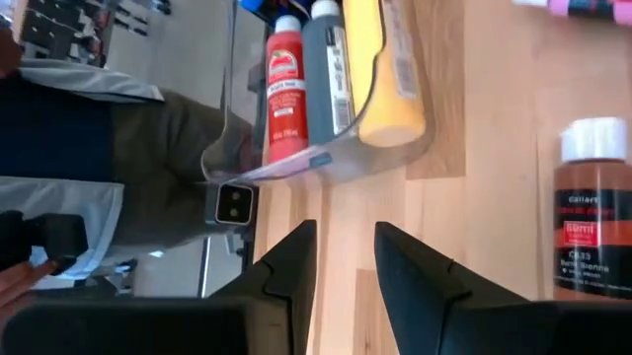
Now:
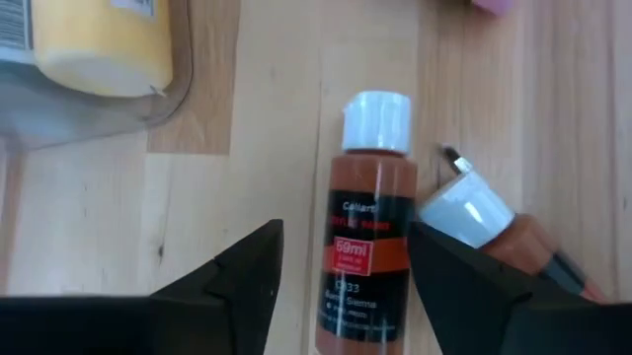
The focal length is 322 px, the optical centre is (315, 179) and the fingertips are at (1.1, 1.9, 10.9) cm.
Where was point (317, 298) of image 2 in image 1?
[551, 267]
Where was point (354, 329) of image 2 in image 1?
[590, 286]
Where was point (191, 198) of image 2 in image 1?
[439, 207]
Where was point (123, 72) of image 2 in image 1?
[401, 132]
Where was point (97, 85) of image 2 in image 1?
[384, 142]
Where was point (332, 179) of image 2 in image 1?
[555, 183]
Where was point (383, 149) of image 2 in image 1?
[601, 158]
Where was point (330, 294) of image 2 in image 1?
[565, 262]
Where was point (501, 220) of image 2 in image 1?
out of view
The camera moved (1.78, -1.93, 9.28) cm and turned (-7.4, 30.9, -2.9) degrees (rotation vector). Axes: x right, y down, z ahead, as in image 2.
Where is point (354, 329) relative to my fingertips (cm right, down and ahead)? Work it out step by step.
In image 1: (590, 286)
Lens distortion: small
Without the rotation = (590, 286) rotated by (7.4, -30.9, 2.9) degrees = (363, 229)
Shift in y = 229 - 329 = -100 px
Pixels from centre = 229 - 179 = 50 px
Depth = (focal length * move down - pixels from centre * move ahead) / shift = (322 * (-1.93) - 50 * 9.28) / (-100) = (-621.46 - 464) / (-100) = -1085.46 / (-100) = 10.9 cm
Right of the camera = (x - centre x) * depth / focal length = (354 - 315) * 10.9 / 322 = 1.3 cm
Down from the camera = (y - centre y) * depth / focal length = (329 - 179) * 10.9 / 322 = 5.1 cm
Offset = (right, down, depth) - fingertips = (1.3, 5.1, 10.9) - (1.1, 1.9, 10.9) = (0.2, 3.2, 0.0) cm
Would the fingertips close on that exact spot? no
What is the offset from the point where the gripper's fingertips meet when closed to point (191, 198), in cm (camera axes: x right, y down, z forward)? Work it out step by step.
In image 1: (439, 207)
Lens distortion: small
Without the rotation = (439, 207) rotated by (7.4, -30.9, 2.9) degrees = (258, 166)
Shift in x = 258 - 191 = 67 px
Pixels from centre = 258 - 315 = -57 px
Depth = (focal length * move right - pixels from centre * move ahead) / shift = (322 * 1.78 - (-57) * 9.28) / 67 = (573.16 - (-528.96)) / 67 = 1102.12 / 67 = 16.4 cm
Right of the camera = (x - centre x) * depth / focal length = (191 - 315) * 16.4 / 322 = -6.3 cm
Down from the camera = (y - centre y) * depth / focal length = (198 - 179) * 16.4 / 322 = 1.0 cm
Offset = (right, down, depth) - fingertips = (-6.3, 1.0, 16.4) - (1.1, 1.9, 10.9) = (-7.4, -0.9, 5.5) cm
Would the fingertips close on that exact spot? no
